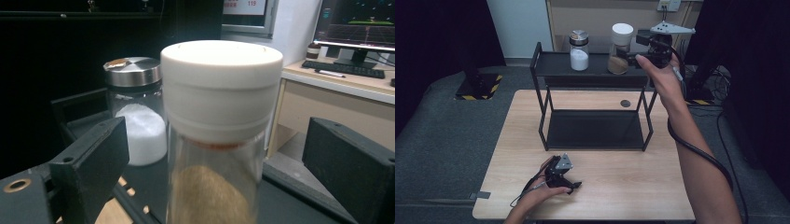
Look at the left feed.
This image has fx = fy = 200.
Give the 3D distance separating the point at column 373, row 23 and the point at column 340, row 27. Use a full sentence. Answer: Measured in 3D, the distance from the point at column 373, row 23 to the point at column 340, row 27 is 14.3 cm.
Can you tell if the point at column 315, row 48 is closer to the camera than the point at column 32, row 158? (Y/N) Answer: N
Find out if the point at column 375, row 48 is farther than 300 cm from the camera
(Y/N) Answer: N
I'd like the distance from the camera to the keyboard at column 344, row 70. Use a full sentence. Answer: The depth at the keyboard at column 344, row 70 is 109.4 cm.
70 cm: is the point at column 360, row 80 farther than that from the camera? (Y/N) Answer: Y
